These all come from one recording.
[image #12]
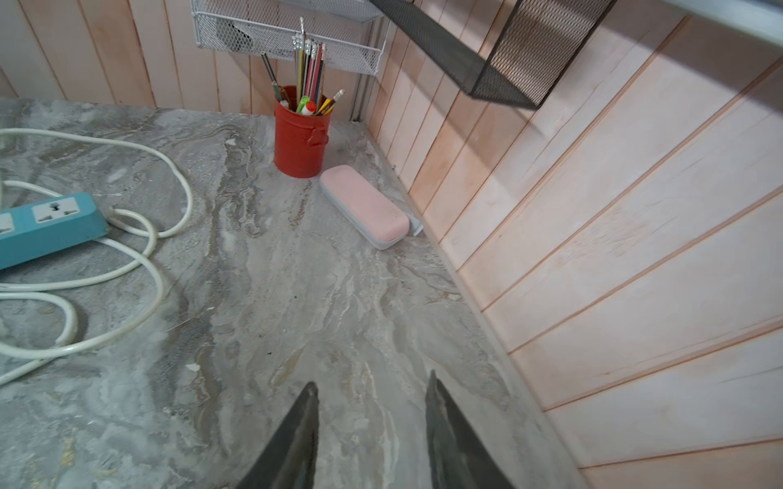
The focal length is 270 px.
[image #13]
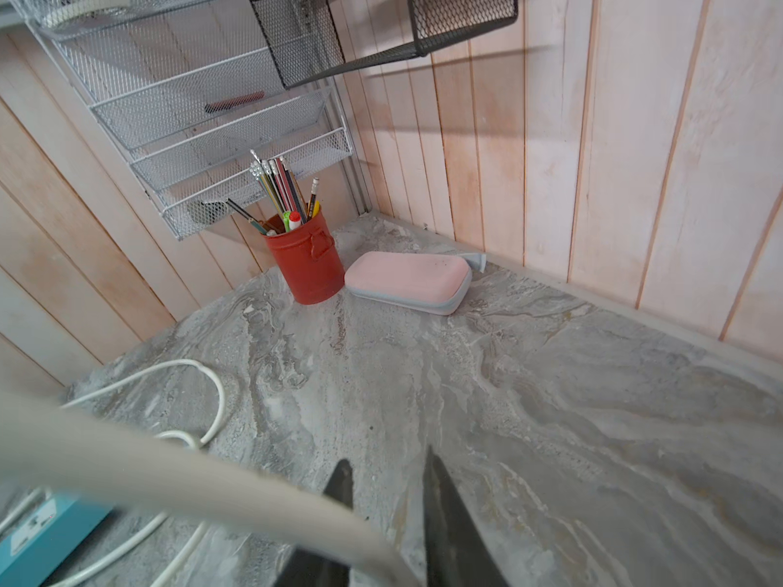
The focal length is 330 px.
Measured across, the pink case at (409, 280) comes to 77 millimetres.
